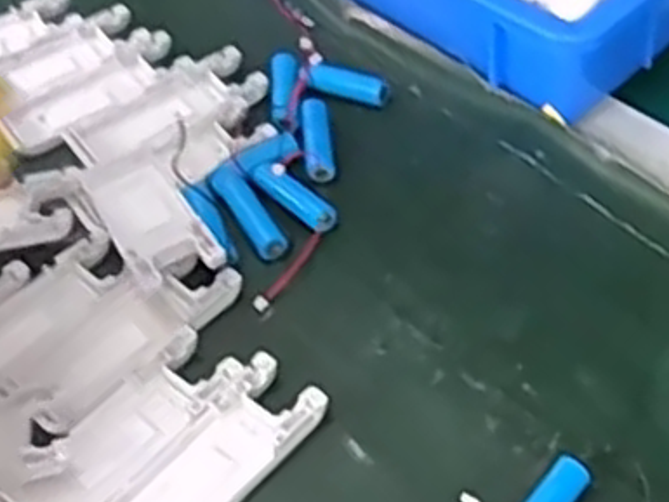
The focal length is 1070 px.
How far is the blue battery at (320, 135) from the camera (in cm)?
55.9
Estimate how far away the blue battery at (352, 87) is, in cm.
57.0
